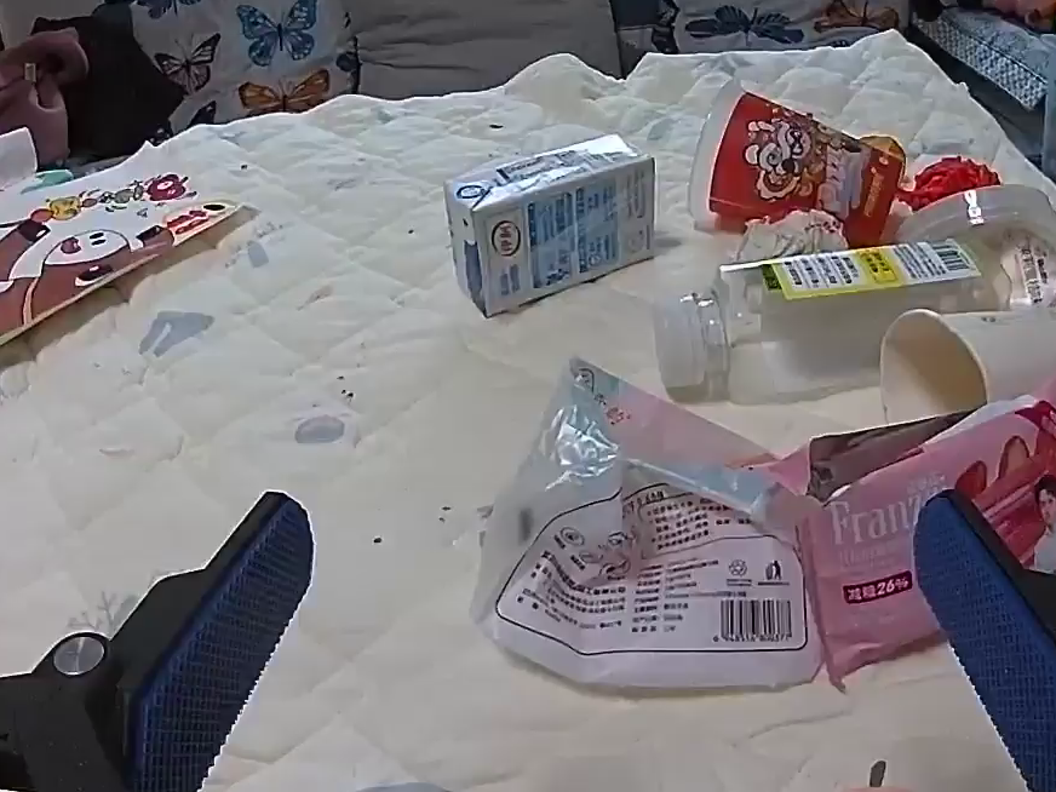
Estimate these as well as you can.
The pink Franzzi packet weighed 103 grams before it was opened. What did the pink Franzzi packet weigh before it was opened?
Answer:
103 grams
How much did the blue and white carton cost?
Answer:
Can't tell from the photo.
Using depth, how far is the pink snack wrapper at (x=881, y=555) from the red printed cup at (x=791, y=168)?
Answer:
9.8 in.
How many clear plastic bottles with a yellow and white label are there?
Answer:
There is one clear bottle with a yellow and white label.
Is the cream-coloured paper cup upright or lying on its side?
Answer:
The cream-coloured paper cup is lying on its side.
